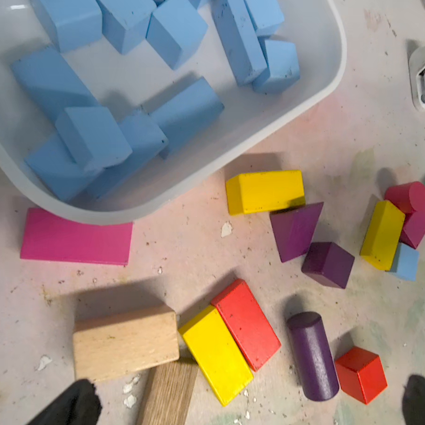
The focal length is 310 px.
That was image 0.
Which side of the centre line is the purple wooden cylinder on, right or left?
Right
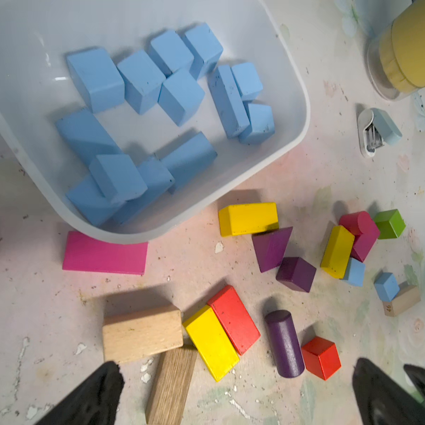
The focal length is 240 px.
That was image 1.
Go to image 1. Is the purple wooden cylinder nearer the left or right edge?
Right
